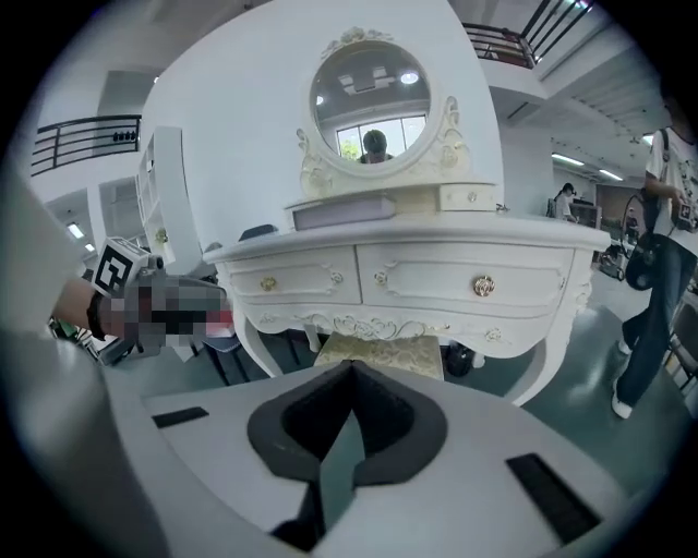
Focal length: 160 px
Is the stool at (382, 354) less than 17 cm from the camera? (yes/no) no
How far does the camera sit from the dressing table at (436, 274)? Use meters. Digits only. 0.244
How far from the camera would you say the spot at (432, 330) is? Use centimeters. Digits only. 28.2
